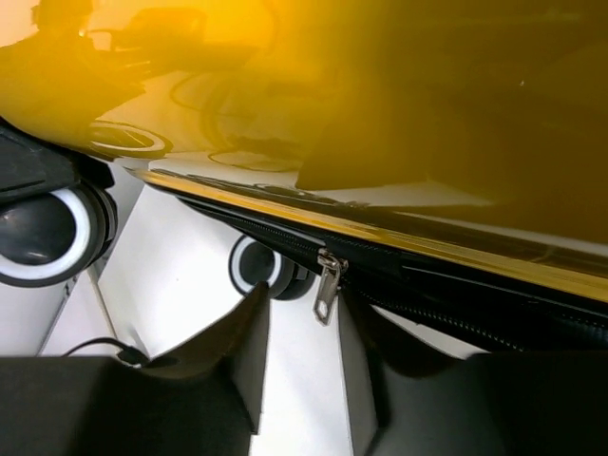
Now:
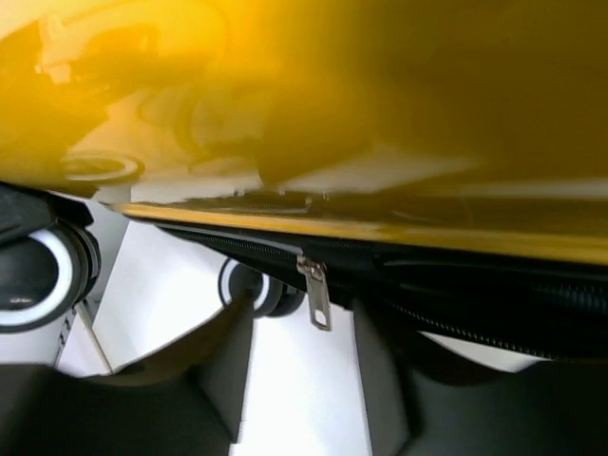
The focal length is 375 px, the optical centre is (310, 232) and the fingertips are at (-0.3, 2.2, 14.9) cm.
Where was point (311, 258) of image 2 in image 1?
[333, 253]
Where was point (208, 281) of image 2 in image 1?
[218, 253]
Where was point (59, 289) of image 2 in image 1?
[75, 249]
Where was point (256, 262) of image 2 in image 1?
[276, 247]
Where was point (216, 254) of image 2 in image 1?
[234, 231]
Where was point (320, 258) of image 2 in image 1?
[343, 255]
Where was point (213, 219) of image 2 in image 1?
[237, 202]
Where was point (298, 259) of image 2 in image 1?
[320, 251]
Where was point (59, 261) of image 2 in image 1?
[77, 221]
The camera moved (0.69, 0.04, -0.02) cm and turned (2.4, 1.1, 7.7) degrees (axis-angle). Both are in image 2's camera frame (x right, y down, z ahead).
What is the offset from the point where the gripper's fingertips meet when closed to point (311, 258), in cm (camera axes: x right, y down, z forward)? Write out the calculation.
Match in image 1: (333, 253)
Lens distortion: small
Corrected for the turn = (333, 253) rotated by (-2.4, -1.1, -7.7) degrees = (330, 266)
Disparity in x = 330 - 311 = 19 px
Pixels from centre = 330 - 310 = 20 px
Depth = (focal length · move right - pixels from centre · move ahead) / disparity = (375 · 0.69 - 20 · (-0.02)) / 19 = (258.75 - (-0.4)) / 19 = 259.15 / 19 = 13.6 cm
Right of the camera = (x - centre x) · depth / focal length = (311 - 310) · 13.6 / 375 = 0.0 cm
Down from the camera = (y - centre y) · depth / focal length = (258 - 232) · 13.6 / 375 = 0.9 cm
Offset = (right, down, depth) - fingertips = (0.0, 0.9, 13.6) - (-0.3, 2.2, 14.9) = (0.3, -1.3, -1.3) cm
If I closed now, would that point be between the fingertips? maybe
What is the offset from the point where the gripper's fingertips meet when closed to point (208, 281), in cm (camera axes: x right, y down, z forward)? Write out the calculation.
Match in image 1: (218, 253)
Lens distortion: small
Corrected for the turn = (218, 253) rotated by (-2.4, -1.1, -7.7) degrees = (215, 282)
Disparity in x = 215 - 208 = 7 px, too small to triangulate
Depth by eye ≈ 38.2 cm
Right of the camera = (x - centre x) · depth / focal length = (208 - 310) · 38.2 / 375 = -10.4 cm
Down from the camera = (y - centre y) · depth / focal length = (281 - 232) · 38.2 / 375 = 5.0 cm
Offset = (right, down, depth) - fingertips = (-10.4, 5.0, 38.2) - (-0.3, 2.2, 14.9) = (-10.1, 2.8, 23.3) cm
If I closed now, would that point be between the fingertips? no
